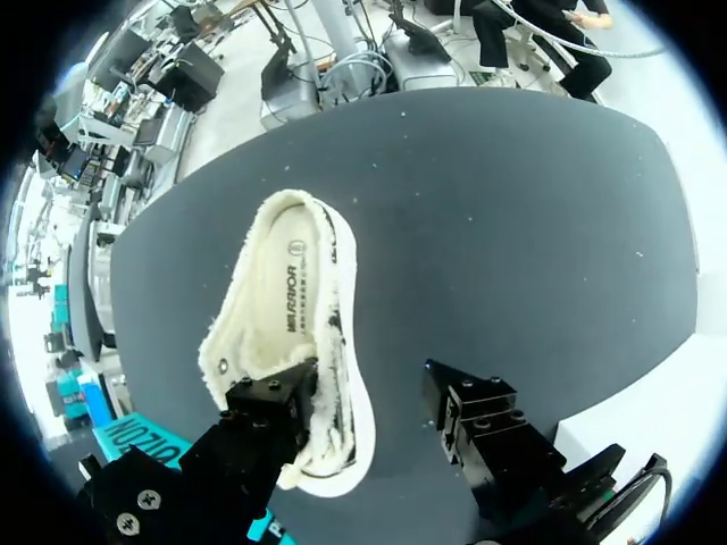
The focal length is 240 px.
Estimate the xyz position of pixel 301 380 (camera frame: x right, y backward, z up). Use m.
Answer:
(-0.028, -0.090, -0.042)

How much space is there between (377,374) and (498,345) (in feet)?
0.338

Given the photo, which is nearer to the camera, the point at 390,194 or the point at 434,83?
the point at 390,194

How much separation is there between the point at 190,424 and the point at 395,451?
1.025 feet

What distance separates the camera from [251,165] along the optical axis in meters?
0.220

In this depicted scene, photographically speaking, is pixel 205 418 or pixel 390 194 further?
pixel 205 418

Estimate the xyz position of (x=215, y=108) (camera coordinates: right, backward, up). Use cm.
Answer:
(-117.2, -118.1, 129.0)

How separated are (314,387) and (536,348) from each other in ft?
0.593

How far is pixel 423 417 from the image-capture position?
18.2 cm

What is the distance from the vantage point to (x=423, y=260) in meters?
0.185

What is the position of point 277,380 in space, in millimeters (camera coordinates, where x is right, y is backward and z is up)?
(-37, -85, -41)

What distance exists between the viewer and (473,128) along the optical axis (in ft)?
0.583

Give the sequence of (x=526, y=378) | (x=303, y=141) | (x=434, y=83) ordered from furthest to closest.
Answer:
(x=434, y=83), (x=303, y=141), (x=526, y=378)

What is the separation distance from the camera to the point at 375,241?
192 millimetres

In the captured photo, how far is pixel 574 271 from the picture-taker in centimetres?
15.8

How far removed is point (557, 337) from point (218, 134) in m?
1.831

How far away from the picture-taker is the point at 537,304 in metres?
0.166

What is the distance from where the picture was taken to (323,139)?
0.670 feet

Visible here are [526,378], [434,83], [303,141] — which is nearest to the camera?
[526,378]

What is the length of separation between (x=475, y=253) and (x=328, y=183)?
13.9cm

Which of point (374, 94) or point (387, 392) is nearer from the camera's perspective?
point (387, 392)

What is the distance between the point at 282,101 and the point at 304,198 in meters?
0.888

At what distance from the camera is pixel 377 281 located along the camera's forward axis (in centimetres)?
19.1
